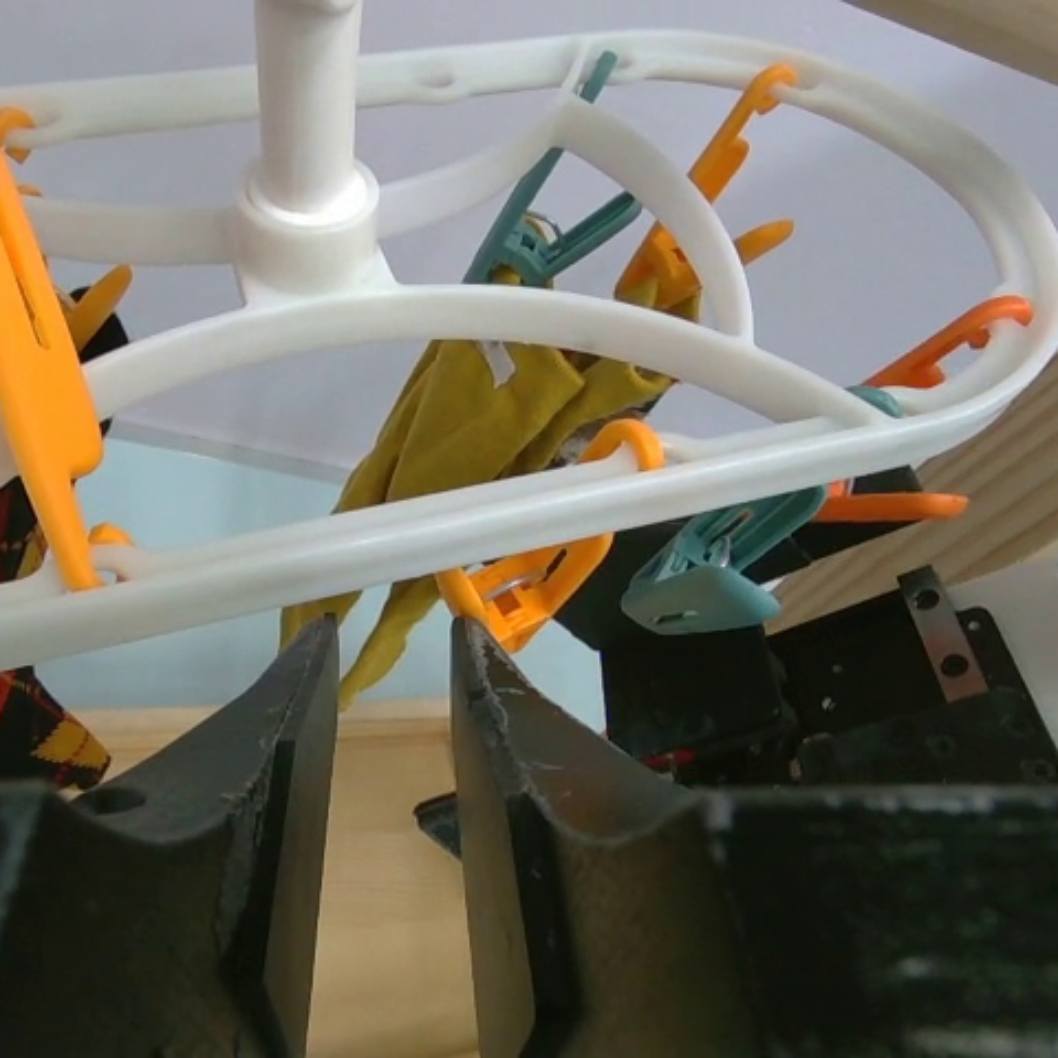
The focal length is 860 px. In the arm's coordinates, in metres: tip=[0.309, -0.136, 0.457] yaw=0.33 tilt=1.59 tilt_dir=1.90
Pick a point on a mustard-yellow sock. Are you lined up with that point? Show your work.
Mustard-yellow sock: pixel (461, 441)
Where the gripper would land, going straight down: (391, 638)
Gap right in the picture: about 0.016 m
Gap up in the picture: about 0.055 m
Picture right, in the arm's axes = (cos(yaw), sin(yaw)) = (cos(0.33), sin(0.33)) = (0.946, 0.324)
Picture up, in the arm's axes = (-sin(yaw), cos(yaw)) = (-0.324, 0.946)
Move = gap right * picture right + gap up * picture up = 0.016 * (0.946, 0.324) + 0.055 * (-0.324, 0.946) = (-0.003, 0.057) m
New position = tip + move = (0.309, -0.136) + (-0.003, 0.057) = (0.306, -0.079) m
Distance to move = sqrt((-0.003)^2 + 0.057^2) = 0.057 m
Lined up (within 0.02 m)? 0.057 >= 0.02, so no
